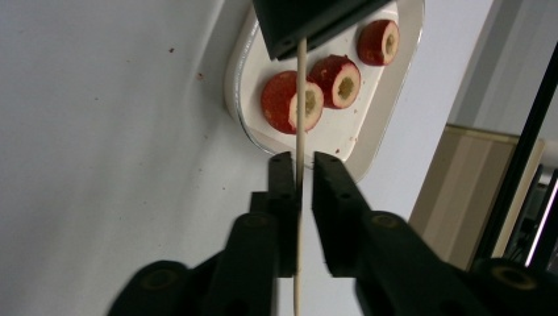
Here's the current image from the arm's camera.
Prompt: Compute the depth of the skewer @ (300, 84) in camera coordinates.
Response: 7.8 centimetres

Prompt: how far away is the spot at (538, 165) from the camera in this shot
Response: 121.8 centimetres

Prompt: Can you tell if the spot at (24, 70) is closer to the camera than the spot at (524, 16)? Yes or no?
Response: yes

Prompt: Is the spot at (488, 181) more remote from the camera than the spot at (220, 20)? Yes or no?
Response: yes

Prompt: Roughly how much farther back than the spot at (261, 38) is the spot at (432, 148)?
Response: 27.6 centimetres

Prompt: If you measured straight from the spot at (488, 181) to the skewer @ (300, 84) with a ruler, what would you get?
Response: 156.6 centimetres

